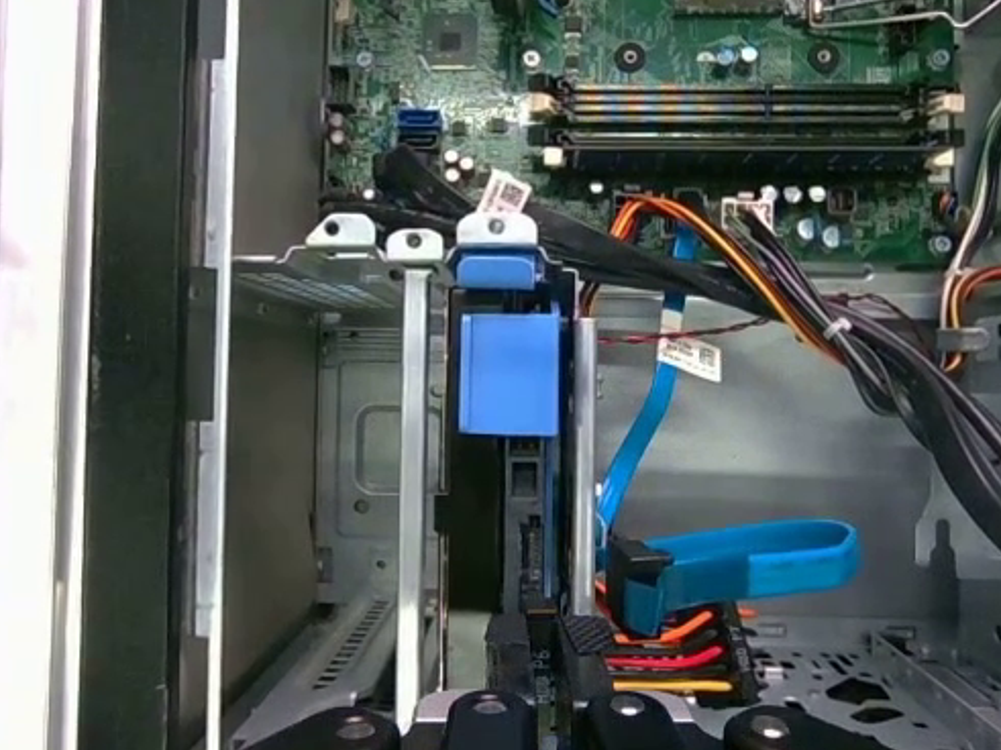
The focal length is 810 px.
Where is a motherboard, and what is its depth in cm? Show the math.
Pixel: (575, 17)
Endpoints: (331, 55), (955, 55)
Size in the image = 955 - 331 = 624 px
Real size: about 24.7 cm
Depth = focal length * real size / size in the image = 810 * 24.7 / 624 = 32.1 cm
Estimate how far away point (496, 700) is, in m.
0.114
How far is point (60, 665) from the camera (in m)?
0.347
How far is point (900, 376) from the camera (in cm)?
25.3
